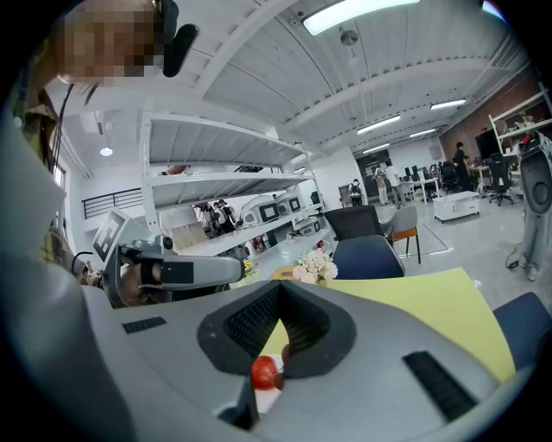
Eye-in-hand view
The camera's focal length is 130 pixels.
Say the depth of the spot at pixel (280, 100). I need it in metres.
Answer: ~1.841 m
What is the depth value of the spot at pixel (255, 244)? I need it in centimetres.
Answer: ~236.5 cm
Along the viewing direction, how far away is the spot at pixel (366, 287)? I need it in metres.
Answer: ~0.391 m
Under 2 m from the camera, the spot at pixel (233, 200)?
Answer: no
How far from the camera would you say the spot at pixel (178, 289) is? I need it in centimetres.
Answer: ~9.5 cm
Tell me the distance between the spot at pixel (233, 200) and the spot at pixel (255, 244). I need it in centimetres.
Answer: ~218.7 cm
